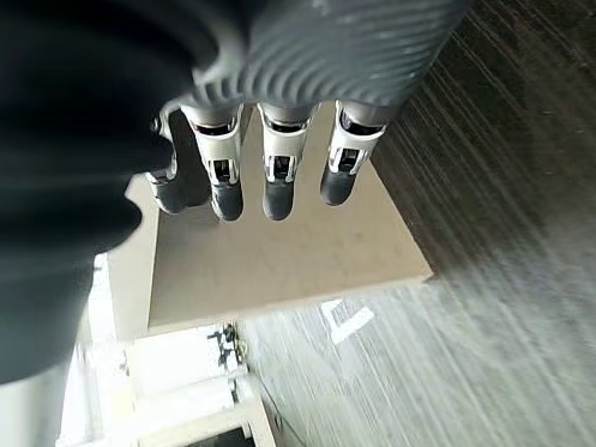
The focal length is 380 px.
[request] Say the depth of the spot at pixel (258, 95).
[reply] Approximately 9.5 cm.
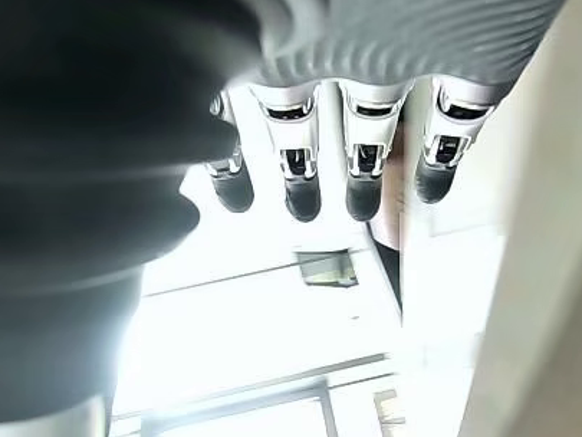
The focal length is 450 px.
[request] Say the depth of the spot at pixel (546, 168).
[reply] Approximately 22.8 cm.
